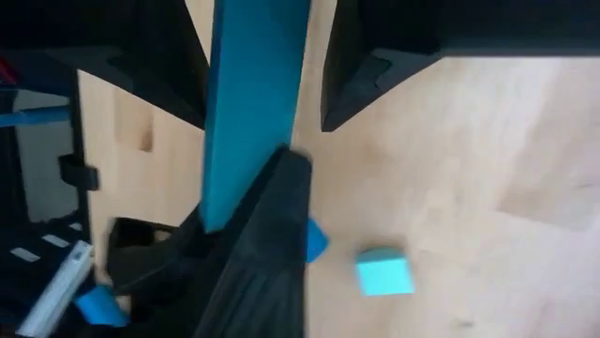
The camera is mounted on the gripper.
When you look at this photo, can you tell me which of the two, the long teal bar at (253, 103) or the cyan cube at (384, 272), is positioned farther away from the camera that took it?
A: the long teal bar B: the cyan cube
B
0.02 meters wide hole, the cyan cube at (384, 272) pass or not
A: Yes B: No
B
